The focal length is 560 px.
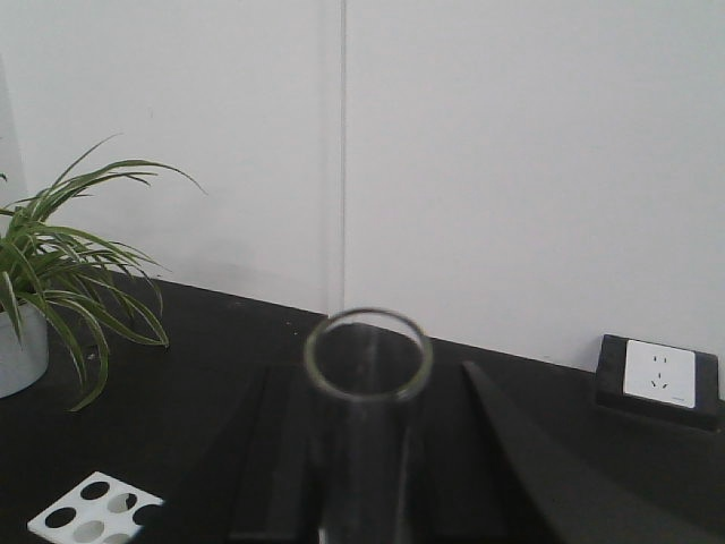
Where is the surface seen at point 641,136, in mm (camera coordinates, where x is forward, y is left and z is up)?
(735, -363, 155)

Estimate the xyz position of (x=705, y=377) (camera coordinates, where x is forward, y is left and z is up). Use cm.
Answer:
(75.3, -45.6, -16.3)

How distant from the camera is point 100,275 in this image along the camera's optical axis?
0.865m

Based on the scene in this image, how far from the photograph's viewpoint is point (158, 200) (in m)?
1.074

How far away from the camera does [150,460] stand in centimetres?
65.8

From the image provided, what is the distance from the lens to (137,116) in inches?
40.48

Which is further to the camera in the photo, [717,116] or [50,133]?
[50,133]

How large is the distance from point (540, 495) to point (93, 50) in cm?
114.6

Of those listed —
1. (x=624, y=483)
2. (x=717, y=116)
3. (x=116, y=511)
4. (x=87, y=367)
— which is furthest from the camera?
(x=87, y=367)

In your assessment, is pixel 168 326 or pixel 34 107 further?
pixel 34 107

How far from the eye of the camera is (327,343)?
0.097 meters

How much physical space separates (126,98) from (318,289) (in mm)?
494

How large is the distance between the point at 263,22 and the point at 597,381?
2.394 ft

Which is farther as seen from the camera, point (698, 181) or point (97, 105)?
point (97, 105)

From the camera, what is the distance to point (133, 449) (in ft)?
2.216

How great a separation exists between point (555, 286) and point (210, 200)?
615 mm

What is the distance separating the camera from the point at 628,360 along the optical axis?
0.788 m

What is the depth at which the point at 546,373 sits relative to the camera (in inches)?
33.49

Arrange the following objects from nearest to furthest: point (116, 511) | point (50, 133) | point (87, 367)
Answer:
point (116, 511) → point (87, 367) → point (50, 133)

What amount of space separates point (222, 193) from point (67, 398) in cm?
42.0

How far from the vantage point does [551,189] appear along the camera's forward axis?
2.617 feet

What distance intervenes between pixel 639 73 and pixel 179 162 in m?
0.753

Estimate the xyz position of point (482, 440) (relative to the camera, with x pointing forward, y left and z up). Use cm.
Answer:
(9.0, -1.9, -3.0)
